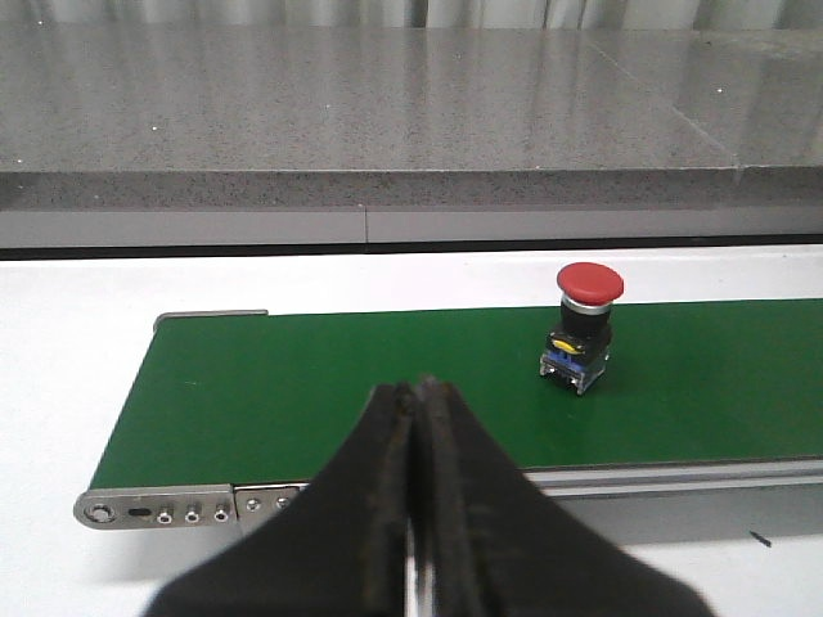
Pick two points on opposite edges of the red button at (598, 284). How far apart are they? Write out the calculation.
Physical size ≈ 3.6 cm
Edges: (558, 284), (623, 284)
Apparent size = 623 − 558 = 65 px
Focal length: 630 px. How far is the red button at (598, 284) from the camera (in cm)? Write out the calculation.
Distance from the camera = focal length × physical size / apparent size = 630 × 3.6 / 65 = 34.9 cm
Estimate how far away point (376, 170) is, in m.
0.614
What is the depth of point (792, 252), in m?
0.681
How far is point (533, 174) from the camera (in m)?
0.622
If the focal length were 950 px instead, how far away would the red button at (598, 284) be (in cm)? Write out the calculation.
Distance from the camera = focal length × physical size / apparent size = 950 × 3.6 / 65 = 52.6 cm
